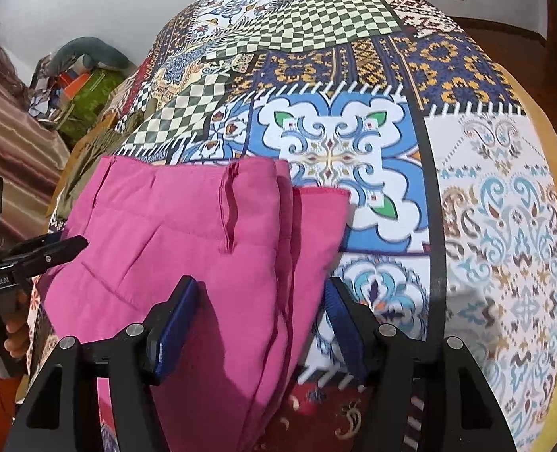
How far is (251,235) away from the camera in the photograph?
114mm

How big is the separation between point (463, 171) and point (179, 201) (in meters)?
0.181

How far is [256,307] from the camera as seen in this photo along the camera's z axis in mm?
102

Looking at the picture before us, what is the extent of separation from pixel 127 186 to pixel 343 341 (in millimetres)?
183

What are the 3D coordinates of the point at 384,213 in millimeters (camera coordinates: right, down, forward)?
(63, -7, 137)

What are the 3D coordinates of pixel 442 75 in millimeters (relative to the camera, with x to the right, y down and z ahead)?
(140, -123, 141)

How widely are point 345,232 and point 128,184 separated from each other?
166 mm

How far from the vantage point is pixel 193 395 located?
0.084m

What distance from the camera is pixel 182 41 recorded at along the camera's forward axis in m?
0.409

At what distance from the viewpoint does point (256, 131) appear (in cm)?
19.0

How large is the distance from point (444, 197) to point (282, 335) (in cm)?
11.8

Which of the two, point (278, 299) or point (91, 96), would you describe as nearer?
point (278, 299)

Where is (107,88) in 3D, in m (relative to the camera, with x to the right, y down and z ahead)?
(-1.098, -0.905, 1.120)

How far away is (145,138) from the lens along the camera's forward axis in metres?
0.239

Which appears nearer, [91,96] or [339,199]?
[339,199]

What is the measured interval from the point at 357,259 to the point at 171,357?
0.104 meters

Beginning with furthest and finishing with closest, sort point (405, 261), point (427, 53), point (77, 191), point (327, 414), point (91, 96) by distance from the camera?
point (91, 96), point (77, 191), point (427, 53), point (405, 261), point (327, 414)

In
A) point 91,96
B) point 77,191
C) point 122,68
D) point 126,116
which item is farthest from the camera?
point 122,68

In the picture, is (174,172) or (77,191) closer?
(174,172)

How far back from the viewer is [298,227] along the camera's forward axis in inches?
5.16

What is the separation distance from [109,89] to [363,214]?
5.767 feet

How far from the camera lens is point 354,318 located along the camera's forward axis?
0.081m

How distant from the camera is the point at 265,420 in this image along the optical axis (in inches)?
3.36
